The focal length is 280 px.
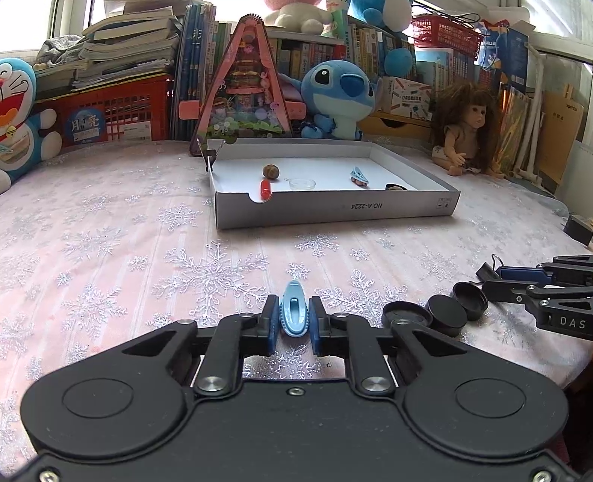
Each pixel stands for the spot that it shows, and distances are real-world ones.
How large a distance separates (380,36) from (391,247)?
605 millimetres

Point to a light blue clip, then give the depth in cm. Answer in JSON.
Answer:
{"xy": [294, 308], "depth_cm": 15.7}

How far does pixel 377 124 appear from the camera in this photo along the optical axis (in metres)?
0.597

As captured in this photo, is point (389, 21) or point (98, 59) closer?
point (98, 59)

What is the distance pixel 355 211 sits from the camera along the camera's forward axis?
0.278 m

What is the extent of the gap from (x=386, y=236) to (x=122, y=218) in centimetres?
26.5

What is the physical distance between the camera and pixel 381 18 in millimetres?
502

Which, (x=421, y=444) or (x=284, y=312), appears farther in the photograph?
(x=284, y=312)

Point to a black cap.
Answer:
(394, 187)

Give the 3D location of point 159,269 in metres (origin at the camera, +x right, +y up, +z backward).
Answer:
(-0.101, -0.022, -0.191)

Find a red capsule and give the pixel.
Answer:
(265, 189)

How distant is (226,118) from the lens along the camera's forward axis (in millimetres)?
435

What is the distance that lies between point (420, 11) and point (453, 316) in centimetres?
87.2

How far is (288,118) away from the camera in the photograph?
18.09 inches

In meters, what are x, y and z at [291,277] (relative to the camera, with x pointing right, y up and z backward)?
(-0.004, -0.027, -0.204)

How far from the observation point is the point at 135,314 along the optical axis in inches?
6.01

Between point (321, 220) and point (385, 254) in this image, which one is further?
point (321, 220)

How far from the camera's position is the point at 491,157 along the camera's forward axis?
0.560m

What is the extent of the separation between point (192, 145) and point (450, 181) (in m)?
0.480

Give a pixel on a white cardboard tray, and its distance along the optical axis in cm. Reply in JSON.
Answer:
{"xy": [335, 212], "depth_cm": 27.1}

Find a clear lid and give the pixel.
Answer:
[302,183]

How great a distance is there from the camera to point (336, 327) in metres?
0.104
